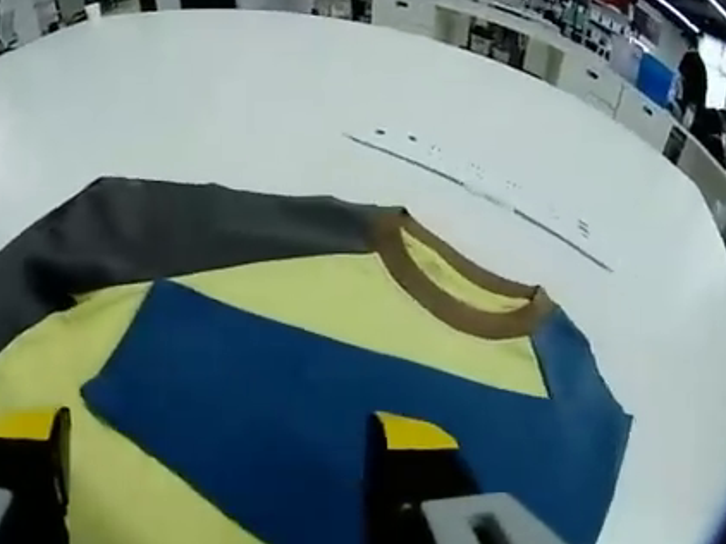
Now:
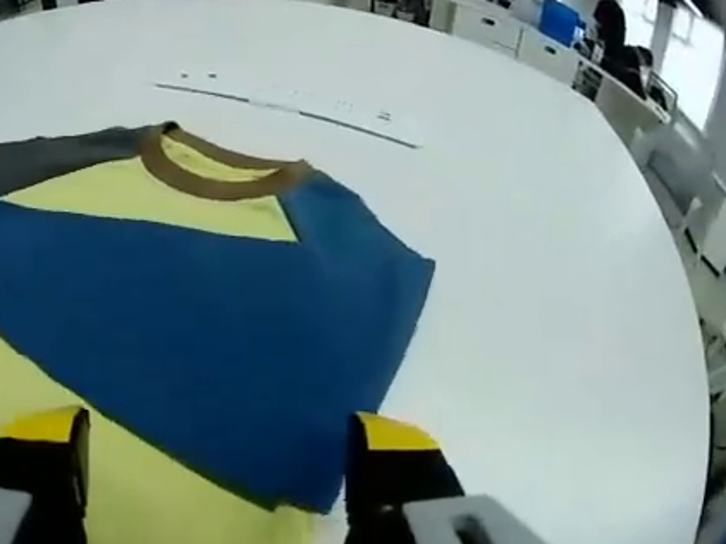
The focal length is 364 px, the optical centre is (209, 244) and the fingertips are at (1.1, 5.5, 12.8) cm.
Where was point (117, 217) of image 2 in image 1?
[364, 347]
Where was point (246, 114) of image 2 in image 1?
[466, 205]
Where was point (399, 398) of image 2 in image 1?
out of view
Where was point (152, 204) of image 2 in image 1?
[407, 333]
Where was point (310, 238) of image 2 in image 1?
[558, 394]
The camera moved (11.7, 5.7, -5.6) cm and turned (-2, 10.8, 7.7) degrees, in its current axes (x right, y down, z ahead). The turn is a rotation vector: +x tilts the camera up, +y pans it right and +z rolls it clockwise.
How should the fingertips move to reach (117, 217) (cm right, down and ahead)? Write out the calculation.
Same point in image 1: (364, 347)
Lens distortion: too large to triangulate
Estimated depth ≈ 23.0 cm
Right of the camera ≈ -6.0 cm
Down from the camera ≈ -1.7 cm
From the fingertips = (right, down, depth) − fingertips = (-6.0, -1.7, 23.0) − (1.1, 5.5, 12.8) = (-7.1, -7.2, 10.2) cm
Is that point where the fingertips would close? no
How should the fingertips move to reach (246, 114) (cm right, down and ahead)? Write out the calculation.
Same point in image 1: (466, 205)
Lens distortion: too large to triangulate
Estimated depth ≈ 32.6 cm
Right of the camera ≈ 3.5 cm
Down from the camera ≈ -12.3 cm
From the fingertips = (right, down, depth) − fingertips = (3.5, -12.3, 32.6) − (1.1, 5.5, 12.8) = (2.4, -17.8, 19.8) cm
Is that point where the fingertips would close? no
